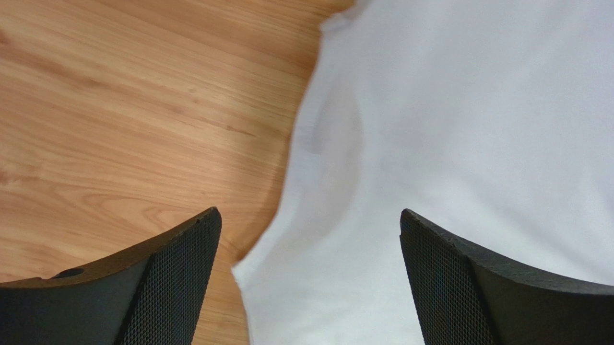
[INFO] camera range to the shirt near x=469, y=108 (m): 0.24
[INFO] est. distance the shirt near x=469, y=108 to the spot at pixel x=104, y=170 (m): 0.28
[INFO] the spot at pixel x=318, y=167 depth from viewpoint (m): 0.24
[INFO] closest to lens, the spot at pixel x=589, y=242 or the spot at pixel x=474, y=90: spot at pixel x=474, y=90
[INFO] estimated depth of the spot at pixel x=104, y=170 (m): 0.22
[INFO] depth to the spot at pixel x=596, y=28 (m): 0.23
